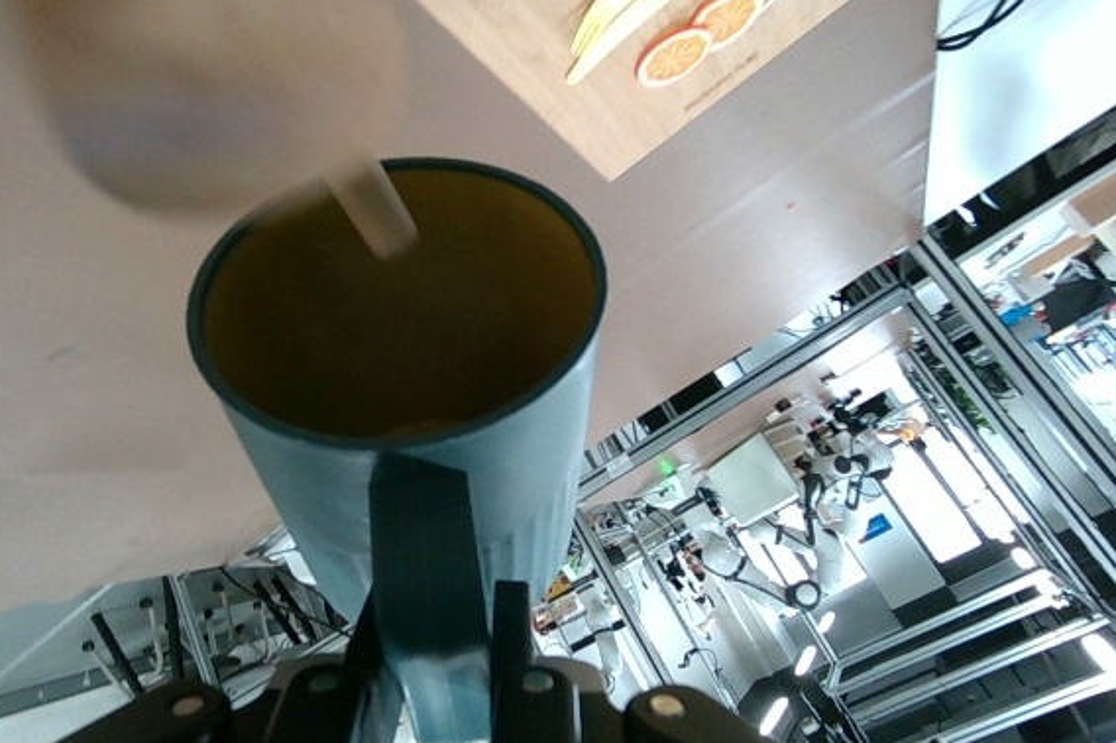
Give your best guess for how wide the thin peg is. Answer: 1.3 cm
